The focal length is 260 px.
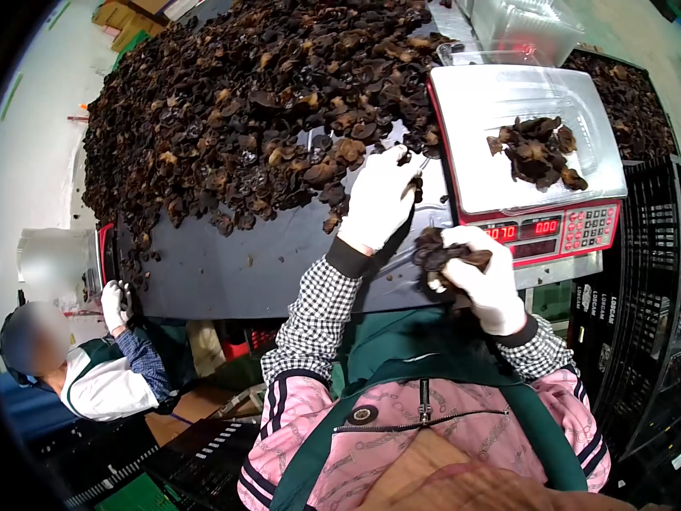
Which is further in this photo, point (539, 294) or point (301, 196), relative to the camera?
point (539, 294)

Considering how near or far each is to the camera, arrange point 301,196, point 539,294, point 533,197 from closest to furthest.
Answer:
point 533,197 < point 301,196 < point 539,294

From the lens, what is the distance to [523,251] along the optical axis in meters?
0.315

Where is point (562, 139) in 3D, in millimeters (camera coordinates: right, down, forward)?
(284, -154, 221)

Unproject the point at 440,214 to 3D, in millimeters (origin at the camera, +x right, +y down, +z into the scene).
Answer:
(160, -66, 395)

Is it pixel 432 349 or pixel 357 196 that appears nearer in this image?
pixel 357 196

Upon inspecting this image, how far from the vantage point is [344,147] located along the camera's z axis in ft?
1.315

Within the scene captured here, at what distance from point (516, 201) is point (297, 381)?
36.4 cm

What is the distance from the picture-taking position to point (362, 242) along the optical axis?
33.4 cm

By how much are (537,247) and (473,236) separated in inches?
6.93

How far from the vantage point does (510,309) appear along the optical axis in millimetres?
227

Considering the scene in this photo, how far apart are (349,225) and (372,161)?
0.317 feet

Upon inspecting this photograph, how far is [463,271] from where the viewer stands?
230 mm

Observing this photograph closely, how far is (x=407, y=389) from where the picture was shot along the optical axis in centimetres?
25.7

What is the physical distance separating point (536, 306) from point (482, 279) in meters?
1.183

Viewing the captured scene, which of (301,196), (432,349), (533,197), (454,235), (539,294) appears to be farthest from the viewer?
(539,294)

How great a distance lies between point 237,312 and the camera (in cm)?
52.9

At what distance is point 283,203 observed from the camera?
449 millimetres

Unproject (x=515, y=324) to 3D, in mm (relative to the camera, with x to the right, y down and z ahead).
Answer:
(188, 77, 231)

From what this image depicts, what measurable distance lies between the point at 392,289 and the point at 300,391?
8.76 inches

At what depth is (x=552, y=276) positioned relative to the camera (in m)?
0.337

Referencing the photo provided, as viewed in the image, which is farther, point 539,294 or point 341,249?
point 539,294

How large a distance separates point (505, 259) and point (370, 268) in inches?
9.29
